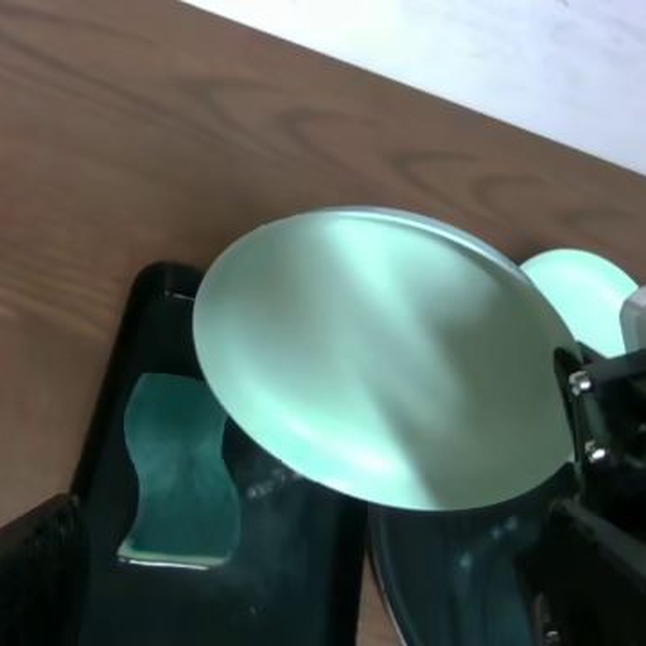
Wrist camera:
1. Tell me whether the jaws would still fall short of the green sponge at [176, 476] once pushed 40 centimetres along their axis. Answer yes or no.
No.
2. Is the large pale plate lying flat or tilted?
The plate is tilted.
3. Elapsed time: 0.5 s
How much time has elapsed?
The elapsed time is 0.5 s.
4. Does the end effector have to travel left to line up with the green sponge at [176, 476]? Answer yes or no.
Yes.
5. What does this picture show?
A robotic gripper holds a pale green plate above a black tray with a green sponge-like item in it, with another pale round item and a dark round dish nearby.
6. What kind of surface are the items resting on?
A brown wood-grain surface
